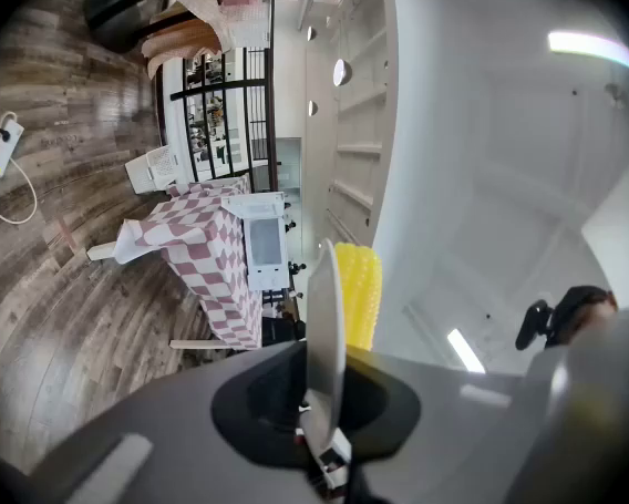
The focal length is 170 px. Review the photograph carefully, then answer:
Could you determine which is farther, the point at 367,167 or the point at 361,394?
the point at 367,167

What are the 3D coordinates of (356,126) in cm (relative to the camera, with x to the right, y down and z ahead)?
(124.4, -366.0, 421.1)

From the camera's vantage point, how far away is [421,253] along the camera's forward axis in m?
2.53

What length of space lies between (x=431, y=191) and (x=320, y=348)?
2502 millimetres

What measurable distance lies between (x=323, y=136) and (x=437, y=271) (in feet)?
17.05

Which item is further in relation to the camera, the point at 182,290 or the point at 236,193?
the point at 182,290

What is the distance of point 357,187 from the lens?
16.467ft

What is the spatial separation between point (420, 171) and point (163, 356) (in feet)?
10.08

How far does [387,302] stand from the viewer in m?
3.14

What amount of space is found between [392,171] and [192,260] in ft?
6.42

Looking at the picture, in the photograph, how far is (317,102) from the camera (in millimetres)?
4320

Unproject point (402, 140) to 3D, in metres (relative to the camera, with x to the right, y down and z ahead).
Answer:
(0.930, -1.174, 1.474)

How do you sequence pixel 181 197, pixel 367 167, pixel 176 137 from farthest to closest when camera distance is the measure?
1. pixel 367 167
2. pixel 176 137
3. pixel 181 197

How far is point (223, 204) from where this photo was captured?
586 millimetres

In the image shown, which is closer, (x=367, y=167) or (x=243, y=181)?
(x=243, y=181)

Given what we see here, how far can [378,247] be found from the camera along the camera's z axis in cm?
224.4

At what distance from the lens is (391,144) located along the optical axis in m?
1.51

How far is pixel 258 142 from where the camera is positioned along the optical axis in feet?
15.95

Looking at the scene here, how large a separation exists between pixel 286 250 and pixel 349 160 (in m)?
5.17

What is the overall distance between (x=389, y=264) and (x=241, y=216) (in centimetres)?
230.4

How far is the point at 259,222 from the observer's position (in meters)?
0.98

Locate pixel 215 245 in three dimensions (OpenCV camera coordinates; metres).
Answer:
(-0.351, -0.026, 0.537)

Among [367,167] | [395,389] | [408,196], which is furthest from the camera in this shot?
[367,167]
